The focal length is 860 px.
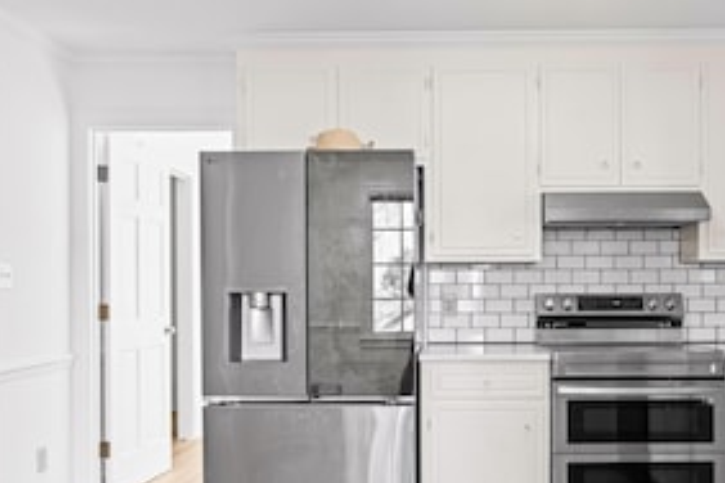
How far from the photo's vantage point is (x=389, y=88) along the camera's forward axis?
4.36 meters

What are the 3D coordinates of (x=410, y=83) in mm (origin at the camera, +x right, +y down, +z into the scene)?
(249, -780, 4351)

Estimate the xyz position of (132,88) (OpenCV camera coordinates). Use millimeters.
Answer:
(-1246, -829, 4953)

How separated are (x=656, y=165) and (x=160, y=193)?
313 centimetres

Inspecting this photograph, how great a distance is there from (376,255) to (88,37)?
1965 mm

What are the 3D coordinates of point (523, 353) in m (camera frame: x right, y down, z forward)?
(0.77, 0.54, 4.04)

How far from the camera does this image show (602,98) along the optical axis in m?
4.26

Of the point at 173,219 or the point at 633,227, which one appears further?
the point at 173,219

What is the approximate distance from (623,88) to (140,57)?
2.61 meters

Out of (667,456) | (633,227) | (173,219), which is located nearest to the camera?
(667,456)

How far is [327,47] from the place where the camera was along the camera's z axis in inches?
174

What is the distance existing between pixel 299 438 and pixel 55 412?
1531 mm

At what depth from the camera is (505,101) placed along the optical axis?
4296mm

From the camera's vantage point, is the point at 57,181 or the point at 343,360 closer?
the point at 343,360

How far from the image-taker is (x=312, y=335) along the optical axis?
3886 mm

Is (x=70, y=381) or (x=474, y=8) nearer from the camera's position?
(x=474, y=8)

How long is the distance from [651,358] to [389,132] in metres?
1.68

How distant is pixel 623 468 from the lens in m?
3.76

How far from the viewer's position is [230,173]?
396 centimetres

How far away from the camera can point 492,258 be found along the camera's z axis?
4259 millimetres

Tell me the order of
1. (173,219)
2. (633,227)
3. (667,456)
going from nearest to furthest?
(667,456) < (633,227) < (173,219)

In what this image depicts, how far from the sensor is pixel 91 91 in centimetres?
497

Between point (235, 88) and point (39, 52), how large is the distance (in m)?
0.98
